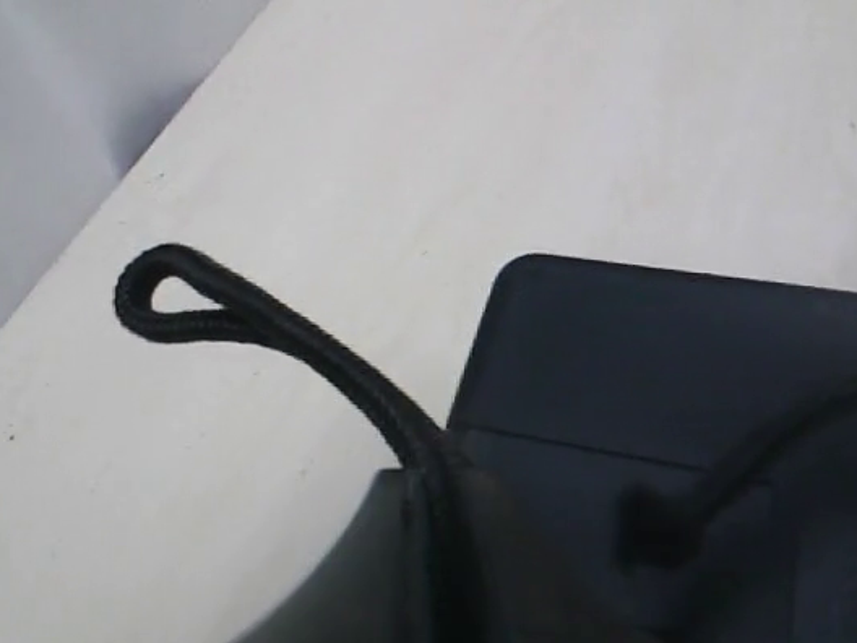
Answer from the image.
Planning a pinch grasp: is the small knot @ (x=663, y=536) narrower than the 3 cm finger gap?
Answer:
Yes.
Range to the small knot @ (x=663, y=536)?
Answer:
17.7 cm, roughly.
